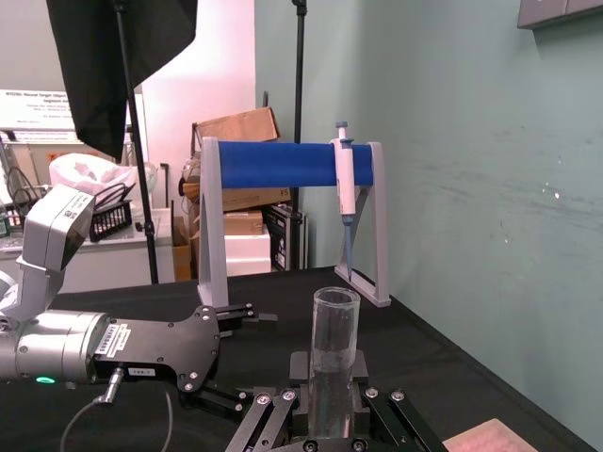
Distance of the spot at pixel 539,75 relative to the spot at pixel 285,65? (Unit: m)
1.488

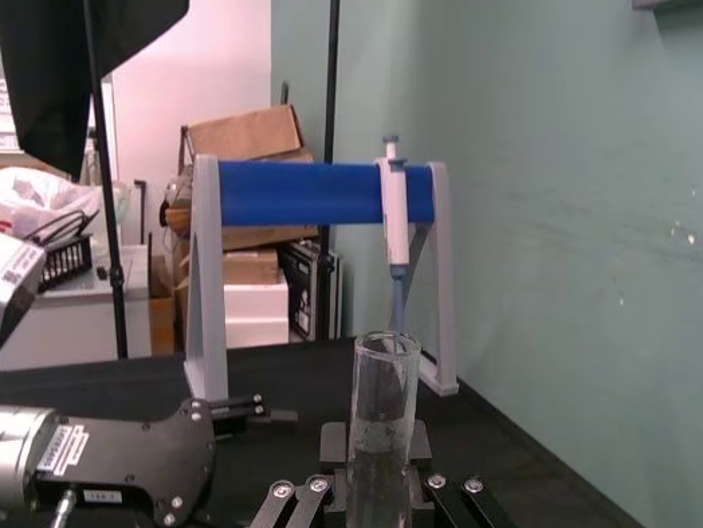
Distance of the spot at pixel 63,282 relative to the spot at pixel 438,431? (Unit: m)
0.935

